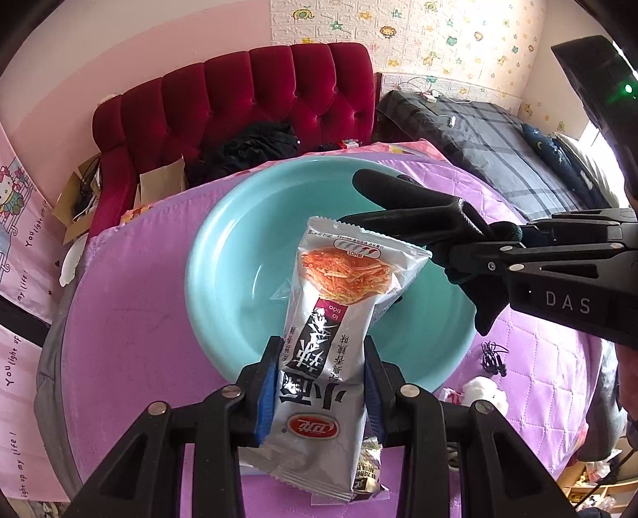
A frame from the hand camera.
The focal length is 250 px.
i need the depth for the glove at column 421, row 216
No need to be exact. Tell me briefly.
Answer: Around 15 cm.
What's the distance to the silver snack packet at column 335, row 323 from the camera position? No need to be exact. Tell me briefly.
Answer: 11 cm from the camera.
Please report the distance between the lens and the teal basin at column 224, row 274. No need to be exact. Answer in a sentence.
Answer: I'd say 24 cm.
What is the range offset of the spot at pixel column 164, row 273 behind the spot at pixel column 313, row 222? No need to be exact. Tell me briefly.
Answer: Something like 16 cm.
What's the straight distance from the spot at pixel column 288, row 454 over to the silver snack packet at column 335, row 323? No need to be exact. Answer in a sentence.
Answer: My estimate is 6 cm.
